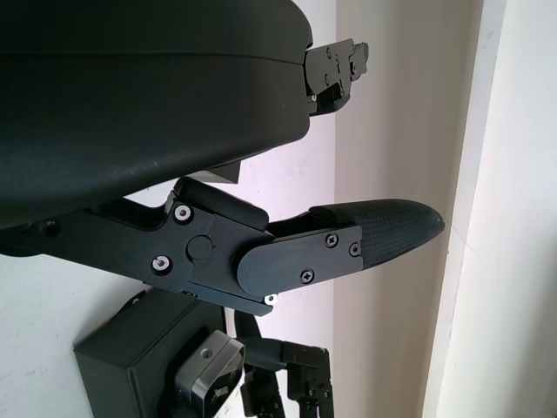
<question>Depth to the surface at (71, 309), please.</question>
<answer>About 6.0 in</answer>
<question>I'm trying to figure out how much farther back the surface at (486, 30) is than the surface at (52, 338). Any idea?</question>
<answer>About 7.8 in</answer>
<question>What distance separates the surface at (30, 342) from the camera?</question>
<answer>About 5.5 in</answer>
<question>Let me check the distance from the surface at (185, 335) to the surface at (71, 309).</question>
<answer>About 2.1 in</answer>
